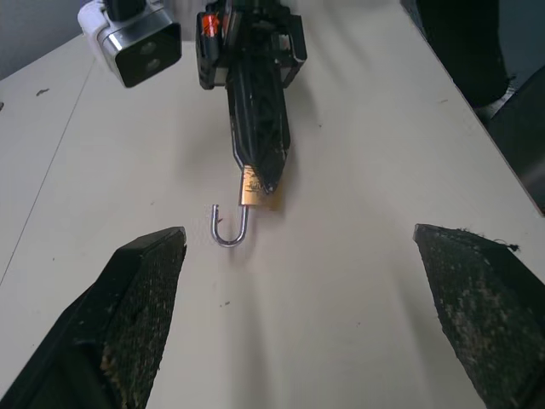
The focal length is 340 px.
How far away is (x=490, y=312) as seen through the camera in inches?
2.63

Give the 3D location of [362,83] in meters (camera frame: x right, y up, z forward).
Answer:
(0.061, 0.083, 0.226)

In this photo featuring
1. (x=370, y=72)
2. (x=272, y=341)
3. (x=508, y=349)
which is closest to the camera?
(x=508, y=349)

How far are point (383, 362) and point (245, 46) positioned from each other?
0.16 meters

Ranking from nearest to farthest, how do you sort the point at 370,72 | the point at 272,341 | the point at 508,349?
1. the point at 508,349
2. the point at 272,341
3. the point at 370,72

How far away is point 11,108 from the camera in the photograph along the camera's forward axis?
0.49 meters

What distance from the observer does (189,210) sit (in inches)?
8.85

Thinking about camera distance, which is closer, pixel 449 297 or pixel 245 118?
pixel 449 297

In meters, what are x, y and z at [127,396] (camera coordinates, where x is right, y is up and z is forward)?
(-0.027, -0.036, 0.062)

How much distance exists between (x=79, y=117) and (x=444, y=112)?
373 millimetres

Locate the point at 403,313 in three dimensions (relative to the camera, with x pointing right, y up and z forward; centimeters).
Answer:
(5.6, -4.6, 14.3)

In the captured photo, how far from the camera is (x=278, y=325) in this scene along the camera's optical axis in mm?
162

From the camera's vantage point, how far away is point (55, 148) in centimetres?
36.0

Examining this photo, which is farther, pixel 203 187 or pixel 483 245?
pixel 203 187

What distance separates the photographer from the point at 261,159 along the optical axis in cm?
17.1

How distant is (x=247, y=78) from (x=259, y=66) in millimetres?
10

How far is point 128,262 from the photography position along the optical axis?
72mm

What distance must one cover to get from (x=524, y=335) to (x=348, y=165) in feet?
0.47

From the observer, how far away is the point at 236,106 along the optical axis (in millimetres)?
176

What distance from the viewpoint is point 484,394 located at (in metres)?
0.07

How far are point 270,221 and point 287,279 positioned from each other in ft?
0.12

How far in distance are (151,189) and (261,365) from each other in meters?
0.16

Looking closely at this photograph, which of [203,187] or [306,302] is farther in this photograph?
[203,187]
